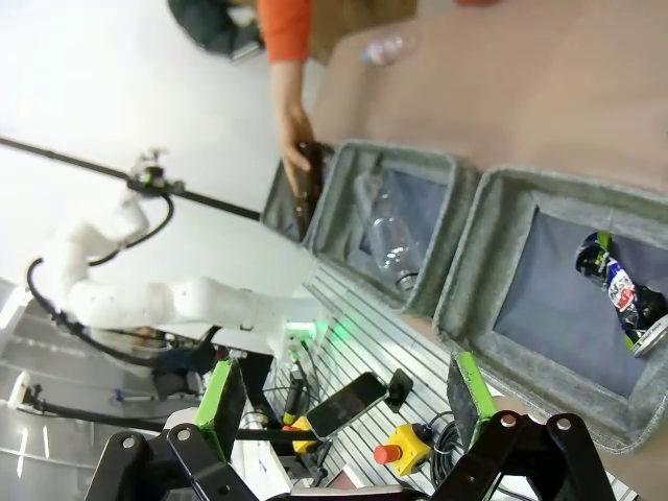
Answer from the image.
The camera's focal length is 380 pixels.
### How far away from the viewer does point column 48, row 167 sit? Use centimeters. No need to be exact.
about 116 cm

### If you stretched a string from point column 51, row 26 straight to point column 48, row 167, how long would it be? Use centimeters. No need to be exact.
about 56 cm

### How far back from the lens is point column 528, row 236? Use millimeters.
about 426 mm

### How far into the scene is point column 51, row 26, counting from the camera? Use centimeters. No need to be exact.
about 94 cm

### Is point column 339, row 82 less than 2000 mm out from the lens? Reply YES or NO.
YES

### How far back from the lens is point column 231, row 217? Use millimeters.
about 1473 mm

